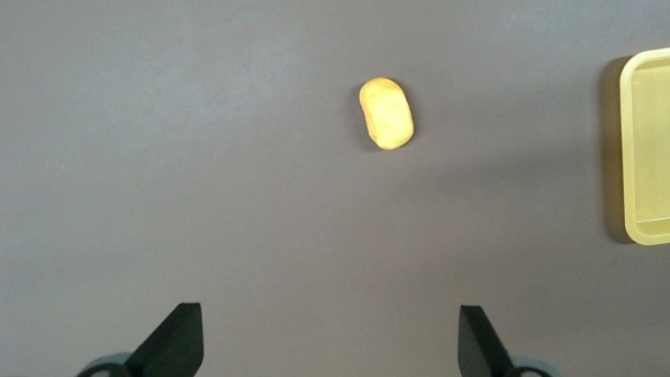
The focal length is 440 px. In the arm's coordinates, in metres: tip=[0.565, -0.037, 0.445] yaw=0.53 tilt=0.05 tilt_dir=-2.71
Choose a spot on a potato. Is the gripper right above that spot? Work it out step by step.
Potato: pixel (389, 119)
Where the gripper would land: (366, 186)
Offset right in the image ≈ 0.032 m
Offset up in the image ≈ 0.090 m
Image right, in the arm's axes = (cos(yaw), sin(yaw)) = (cos(0.53), sin(0.53)) = (0.863, 0.506)
Image up, in the arm's axes = (-sin(yaw), cos(yaw)) = (-0.506, 0.863)
Move = offset right × image right + offset up × image up = 0.032 × (0.863, 0.506) + 0.090 × (-0.506, 0.863) = (-0.018, 0.094) m
Goal = tip + move = (0.565, -0.037) + (-0.018, 0.094) = (0.547, 0.057) m
Length of the move = √((-0.018)² + 0.094²) = 0.096 m
Lined up (within 0.02 m)? 0.096 ≥ 0.02, so no
